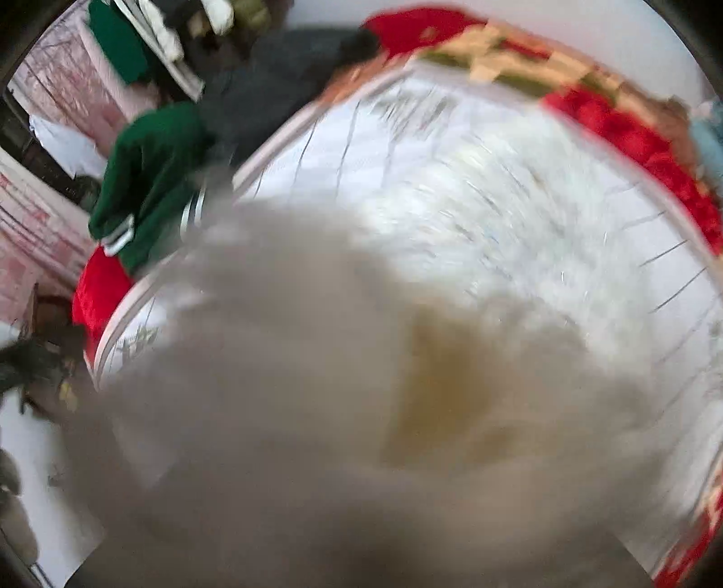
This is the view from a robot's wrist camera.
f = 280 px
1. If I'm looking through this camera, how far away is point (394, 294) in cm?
25.9
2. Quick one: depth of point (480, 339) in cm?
22.5
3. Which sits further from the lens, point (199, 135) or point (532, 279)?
point (199, 135)
